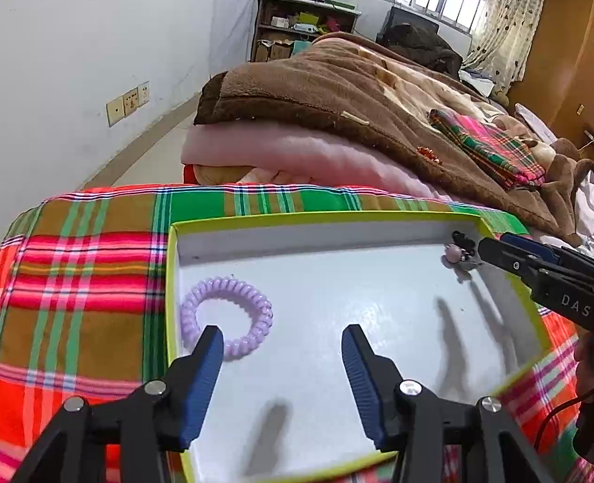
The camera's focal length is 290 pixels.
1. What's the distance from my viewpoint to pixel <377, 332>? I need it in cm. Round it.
approx. 18 centimetres
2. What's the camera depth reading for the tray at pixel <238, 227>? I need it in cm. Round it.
approx. 18 centimetres
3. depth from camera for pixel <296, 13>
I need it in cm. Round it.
approx. 168 centimetres
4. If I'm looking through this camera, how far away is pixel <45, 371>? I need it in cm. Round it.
approx. 11 centimetres
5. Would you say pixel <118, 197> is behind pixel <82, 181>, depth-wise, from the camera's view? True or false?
false
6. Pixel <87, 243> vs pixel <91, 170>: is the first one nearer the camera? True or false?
true
